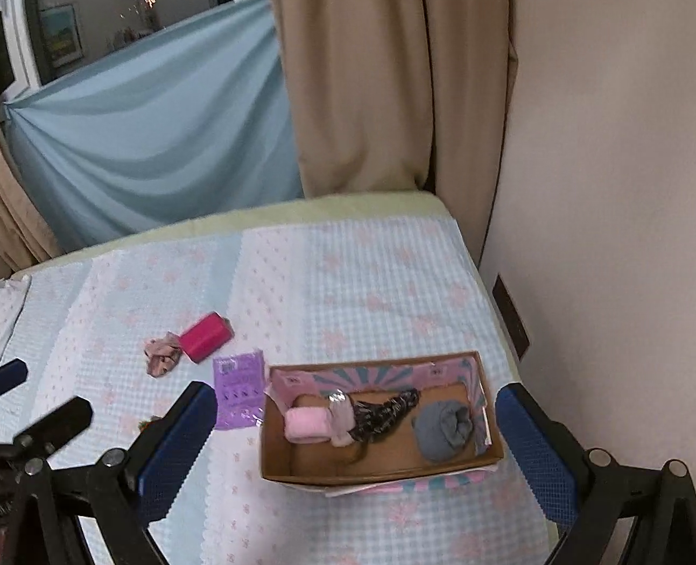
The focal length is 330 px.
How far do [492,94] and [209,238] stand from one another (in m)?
0.819

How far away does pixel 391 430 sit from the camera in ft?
1.553

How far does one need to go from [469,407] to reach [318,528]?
0.974 ft

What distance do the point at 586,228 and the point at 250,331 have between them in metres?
0.671

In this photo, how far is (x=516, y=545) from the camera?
312mm

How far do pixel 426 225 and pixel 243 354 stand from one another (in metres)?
0.513

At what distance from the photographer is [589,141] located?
0.421 meters

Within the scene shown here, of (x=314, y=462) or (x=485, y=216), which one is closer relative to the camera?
(x=314, y=462)

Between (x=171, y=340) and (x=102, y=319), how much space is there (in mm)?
283

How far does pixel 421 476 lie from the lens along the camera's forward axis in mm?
350

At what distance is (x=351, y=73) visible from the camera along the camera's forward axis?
0.671m

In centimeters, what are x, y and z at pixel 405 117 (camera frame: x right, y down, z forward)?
(13.6, -39.9, 72.4)

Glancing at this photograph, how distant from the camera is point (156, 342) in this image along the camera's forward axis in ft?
1.937

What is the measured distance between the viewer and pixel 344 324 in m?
0.625

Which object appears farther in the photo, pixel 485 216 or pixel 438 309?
pixel 485 216

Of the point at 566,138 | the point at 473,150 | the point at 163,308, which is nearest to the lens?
the point at 566,138

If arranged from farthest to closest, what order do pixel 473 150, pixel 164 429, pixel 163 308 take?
pixel 473 150, pixel 163 308, pixel 164 429

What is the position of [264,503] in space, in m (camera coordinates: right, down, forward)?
(-0.130, 0.335, 0.413)

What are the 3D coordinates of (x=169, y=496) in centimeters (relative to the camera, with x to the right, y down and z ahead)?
(-4.9, 5.8, 6.7)

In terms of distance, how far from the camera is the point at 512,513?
0.348 m

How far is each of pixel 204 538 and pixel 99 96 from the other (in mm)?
1234

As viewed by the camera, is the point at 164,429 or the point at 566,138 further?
the point at 566,138

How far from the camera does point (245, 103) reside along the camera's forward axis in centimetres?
88.3
